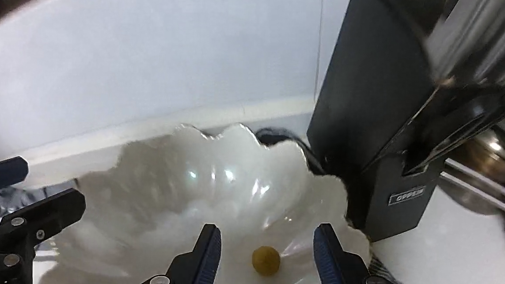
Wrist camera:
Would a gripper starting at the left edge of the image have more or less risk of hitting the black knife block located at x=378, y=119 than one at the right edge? Less.
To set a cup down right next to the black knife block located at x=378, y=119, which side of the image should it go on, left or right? Right.
